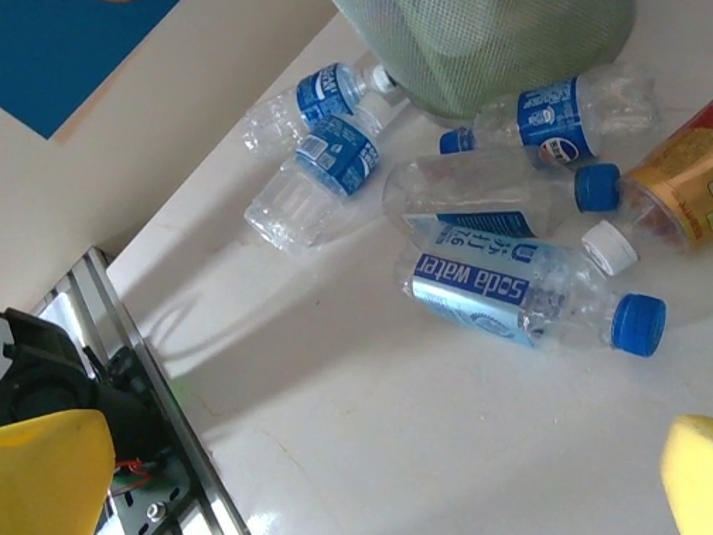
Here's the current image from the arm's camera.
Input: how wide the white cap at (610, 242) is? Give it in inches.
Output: 0.8 in
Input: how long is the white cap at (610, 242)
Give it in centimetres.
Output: 3.0 cm
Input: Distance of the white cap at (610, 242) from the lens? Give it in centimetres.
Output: 31.8 cm
